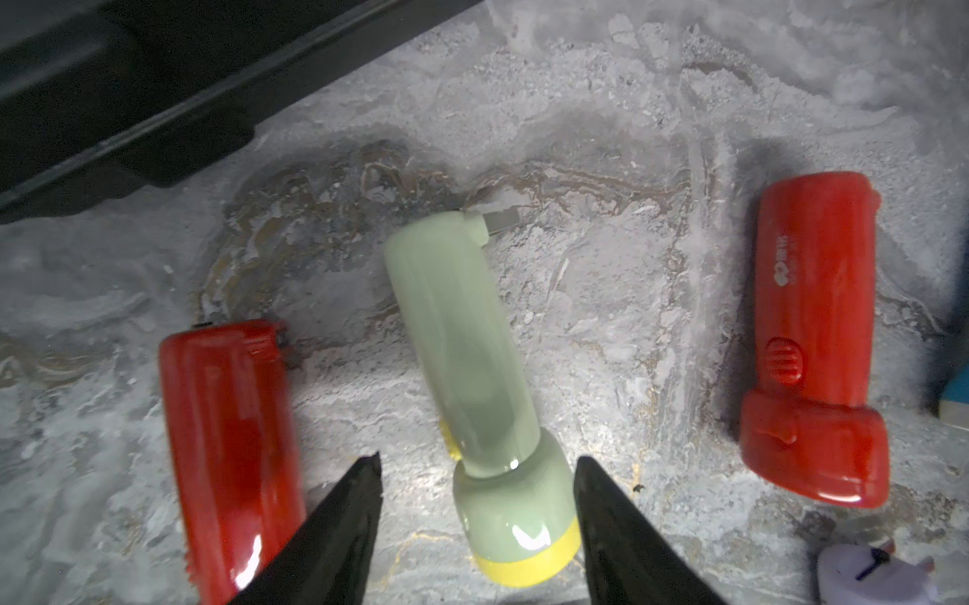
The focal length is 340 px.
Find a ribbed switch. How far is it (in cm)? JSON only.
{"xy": [785, 361], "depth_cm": 13.9}
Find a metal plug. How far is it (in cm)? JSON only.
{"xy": [500, 221], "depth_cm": 14.9}
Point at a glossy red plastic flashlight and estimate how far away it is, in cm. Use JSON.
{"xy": [230, 445], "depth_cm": 11.2}
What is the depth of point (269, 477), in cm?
11.7
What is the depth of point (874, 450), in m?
0.128
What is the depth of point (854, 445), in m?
0.128
